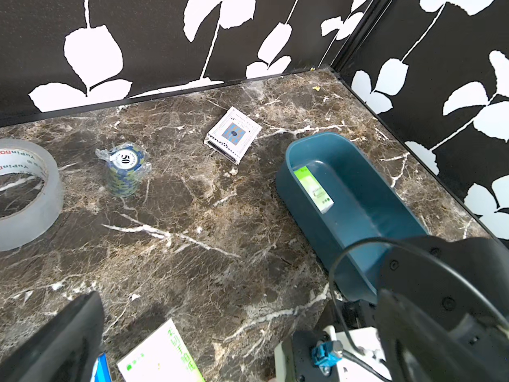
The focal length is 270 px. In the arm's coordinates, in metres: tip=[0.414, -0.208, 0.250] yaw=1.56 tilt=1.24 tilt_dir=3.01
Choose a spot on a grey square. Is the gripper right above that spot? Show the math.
Grey square: at (232, 134)
Where the gripper would land: (167, 376)
Offset right in the image ≈ 0.051 m
Offset up in the image ≈ 0.300 m
Image right, in the arm's axes = (cos(yaw), sin(yaw)) = (cos(1.56), sin(1.56)) = (0.011, 1.000)
Image up, in the arm's axes = (-sin(yaw), cos(yaw)) = (-1.000, 0.011)
Move = offset right × image right + offset up × image up = 0.051 × (0.011, 1.000) + 0.300 × (-1.000, 0.011) = (-0.299, 0.054) m
New position = tip + move = (0.414, -0.208) + (-0.299, 0.054) = (0.115, -0.154) m
Distance to move = √((-0.299)² + 0.054²) = 0.304 m
Lined up (within 0.02 m)? 0.304 ≥ 0.02, so no
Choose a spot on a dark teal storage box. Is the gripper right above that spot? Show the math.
Dark teal storage box: at (359, 173)
Where the gripper would land: (167, 376)
Offset right in the image ≈ 0.277 m
Offset up in the image ≈ 0.268 m
Image right, in the arm's axes = (cos(yaw), sin(yaw)) = (cos(1.56), sin(1.56)) = (0.011, 1.000)
Image up, in the arm's axes = (-sin(yaw), cos(yaw)) = (-1.000, 0.011)
Move = offset right × image right + offset up × image up = 0.277 × (0.011, 1.000) + 0.268 × (-1.000, 0.011) = (-0.265, 0.280) m
New position = tip + move = (0.414, -0.208) + (-0.265, 0.280) = (0.149, 0.072) m
Distance to move = √((-0.265)² + 0.280²) = 0.386 m
Lined up (within 0.02 m)? 0.386 ≥ 0.02, so no
